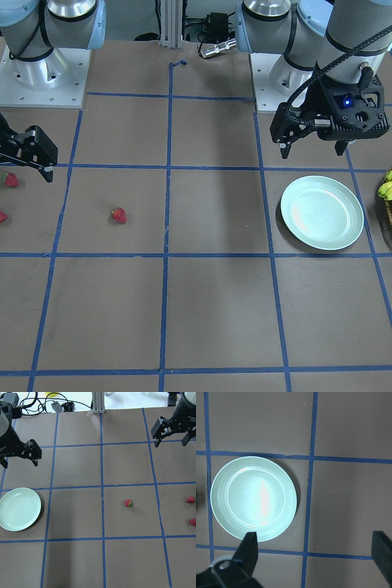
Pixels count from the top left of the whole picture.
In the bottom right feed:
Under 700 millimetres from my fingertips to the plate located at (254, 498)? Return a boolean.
true
